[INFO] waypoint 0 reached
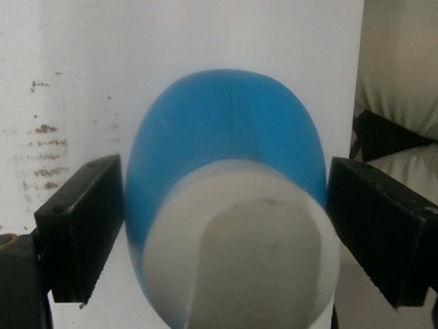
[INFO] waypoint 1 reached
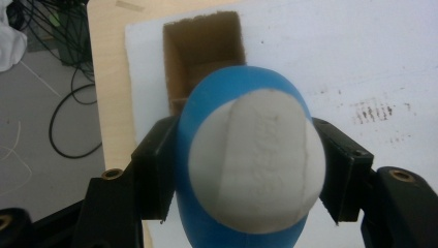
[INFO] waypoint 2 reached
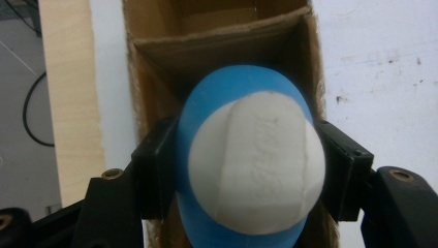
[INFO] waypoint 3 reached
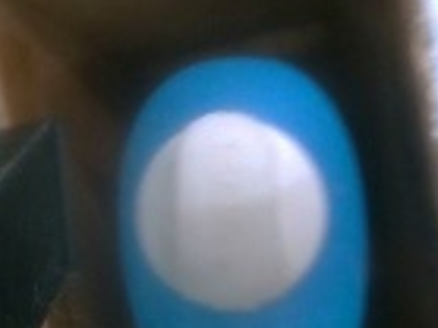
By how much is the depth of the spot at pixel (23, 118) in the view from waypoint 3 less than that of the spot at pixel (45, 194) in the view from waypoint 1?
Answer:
39.6 inches
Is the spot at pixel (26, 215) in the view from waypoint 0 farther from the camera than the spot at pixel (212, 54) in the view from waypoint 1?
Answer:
no
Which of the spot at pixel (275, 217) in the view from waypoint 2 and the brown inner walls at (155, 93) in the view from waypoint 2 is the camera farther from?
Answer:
the brown inner walls at (155, 93) in the view from waypoint 2
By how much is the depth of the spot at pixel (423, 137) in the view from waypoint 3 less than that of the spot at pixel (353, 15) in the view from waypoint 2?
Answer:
4.9 inches
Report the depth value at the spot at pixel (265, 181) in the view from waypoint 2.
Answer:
2.4 inches
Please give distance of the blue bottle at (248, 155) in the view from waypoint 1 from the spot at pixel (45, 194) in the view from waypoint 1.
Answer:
58.6 inches
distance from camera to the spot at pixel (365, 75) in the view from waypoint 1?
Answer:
16.3 inches
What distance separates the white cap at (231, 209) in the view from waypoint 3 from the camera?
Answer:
4.4 inches
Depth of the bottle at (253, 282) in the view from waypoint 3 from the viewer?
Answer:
4.5 inches
